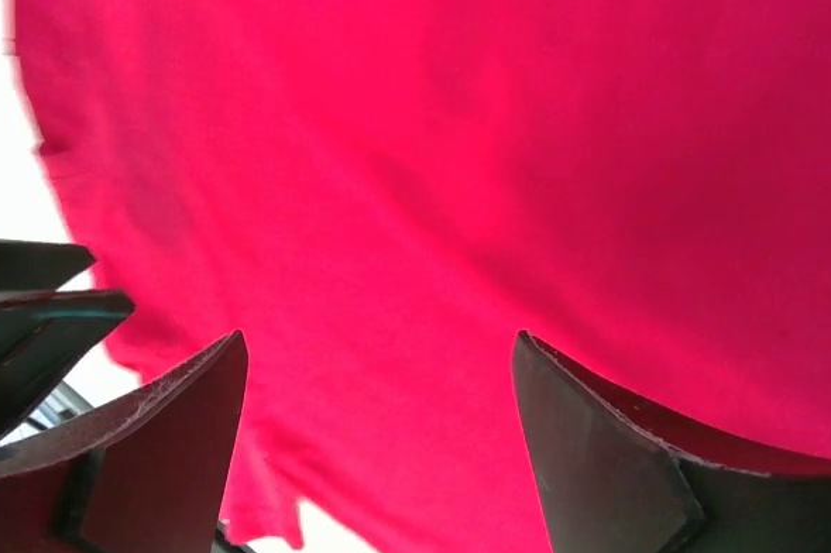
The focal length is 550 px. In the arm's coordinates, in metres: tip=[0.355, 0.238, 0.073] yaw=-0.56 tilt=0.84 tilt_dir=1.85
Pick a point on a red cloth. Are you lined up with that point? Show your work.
Red cloth: at (380, 154)
Spot straight below the gripper: (473, 294)
Error right in the picture ~ -0.038 m
Error up in the picture ~ 0.044 m
Picture right, in the arm's axes = (cos(yaw), sin(yaw)) = (cos(-0.56), sin(-0.56)) = (0.847, -0.531)
Picture up, in the arm's axes = (-sin(yaw), cos(yaw)) = (0.531, 0.847)
Move = error right * picture right + error up * picture up = -0.038 * (0.847, -0.531) + 0.044 * (0.531, 0.847) = (-0.009, 0.057) m
Target = tip + move = (0.355, 0.238) + (-0.009, 0.057) = (0.346, 0.295) m
Length of the move = sqrt((-0.009)**2 + 0.057**2) = 0.058 m
Lined up (within 0.02 m)? 0.058 >= 0.02, so no
